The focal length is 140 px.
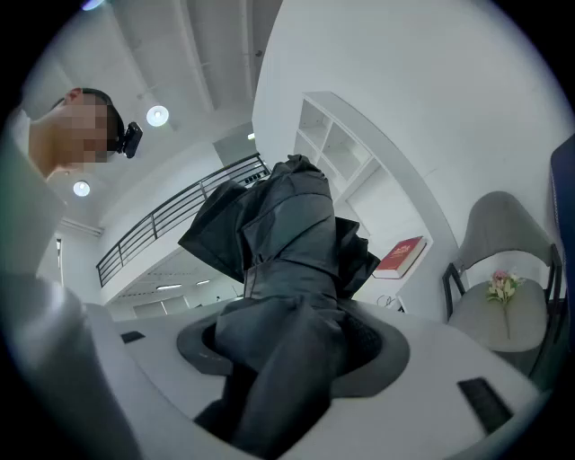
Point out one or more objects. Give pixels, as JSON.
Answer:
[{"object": "folded black umbrella", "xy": [287, 269]}]

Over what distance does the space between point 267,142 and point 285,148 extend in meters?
0.734

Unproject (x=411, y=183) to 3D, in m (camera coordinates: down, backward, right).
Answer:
(-0.240, -0.528, 0.614)

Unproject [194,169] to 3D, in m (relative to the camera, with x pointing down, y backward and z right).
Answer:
(-1.681, -3.060, -2.580)

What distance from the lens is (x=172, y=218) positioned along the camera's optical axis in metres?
2.601

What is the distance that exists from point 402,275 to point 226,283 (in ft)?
24.883

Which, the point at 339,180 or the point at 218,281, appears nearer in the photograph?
the point at 339,180

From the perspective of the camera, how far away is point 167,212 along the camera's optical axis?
259.2 centimetres

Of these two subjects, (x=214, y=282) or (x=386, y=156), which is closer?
(x=386, y=156)

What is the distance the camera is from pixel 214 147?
10.895 ft

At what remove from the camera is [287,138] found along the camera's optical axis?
1614mm

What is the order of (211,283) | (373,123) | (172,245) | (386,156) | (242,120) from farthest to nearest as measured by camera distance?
1. (211,283)
2. (242,120)
3. (172,245)
4. (373,123)
5. (386,156)

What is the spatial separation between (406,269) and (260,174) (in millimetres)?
3264

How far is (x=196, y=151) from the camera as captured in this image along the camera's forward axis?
10.142 ft

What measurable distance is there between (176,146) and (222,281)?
246.03 inches

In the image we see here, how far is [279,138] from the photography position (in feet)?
5.898

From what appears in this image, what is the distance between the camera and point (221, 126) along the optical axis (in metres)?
3.257

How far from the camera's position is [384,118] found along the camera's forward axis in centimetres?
57.0
